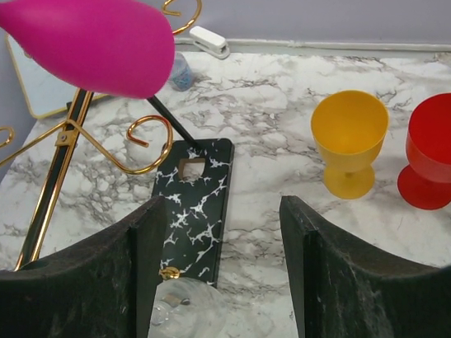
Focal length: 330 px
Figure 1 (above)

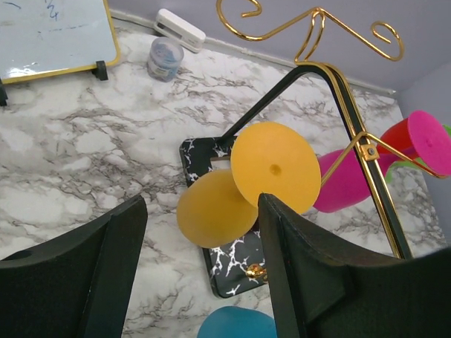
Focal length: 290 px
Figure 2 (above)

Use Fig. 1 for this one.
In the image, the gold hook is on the left.
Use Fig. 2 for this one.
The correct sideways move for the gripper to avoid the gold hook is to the left.
